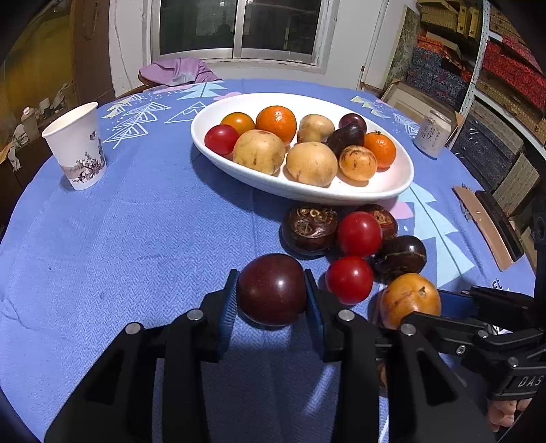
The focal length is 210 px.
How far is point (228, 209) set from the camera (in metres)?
0.165

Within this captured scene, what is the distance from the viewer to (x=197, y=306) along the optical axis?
0.113m

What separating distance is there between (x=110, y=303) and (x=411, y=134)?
577 mm

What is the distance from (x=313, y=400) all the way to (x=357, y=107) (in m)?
0.541

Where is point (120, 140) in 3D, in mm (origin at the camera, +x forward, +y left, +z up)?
(234, 220, 125)

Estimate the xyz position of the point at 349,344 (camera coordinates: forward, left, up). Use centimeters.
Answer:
(6.1, -2.8, -4.2)

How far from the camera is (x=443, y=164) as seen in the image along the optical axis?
0.315 m

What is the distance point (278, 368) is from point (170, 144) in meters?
0.254

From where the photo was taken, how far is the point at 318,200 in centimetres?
14.4

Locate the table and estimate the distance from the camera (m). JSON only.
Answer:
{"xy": [102, 239], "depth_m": 0.130}

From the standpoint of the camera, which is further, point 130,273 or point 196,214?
point 196,214

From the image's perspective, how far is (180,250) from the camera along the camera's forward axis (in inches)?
5.34

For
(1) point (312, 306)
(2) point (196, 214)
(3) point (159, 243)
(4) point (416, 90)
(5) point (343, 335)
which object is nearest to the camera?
(5) point (343, 335)

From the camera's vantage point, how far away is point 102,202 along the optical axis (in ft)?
0.506

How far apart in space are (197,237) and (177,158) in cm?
11.1

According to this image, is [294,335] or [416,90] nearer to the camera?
[294,335]

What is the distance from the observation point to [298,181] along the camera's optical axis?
17.5 cm

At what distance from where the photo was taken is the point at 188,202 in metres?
0.165
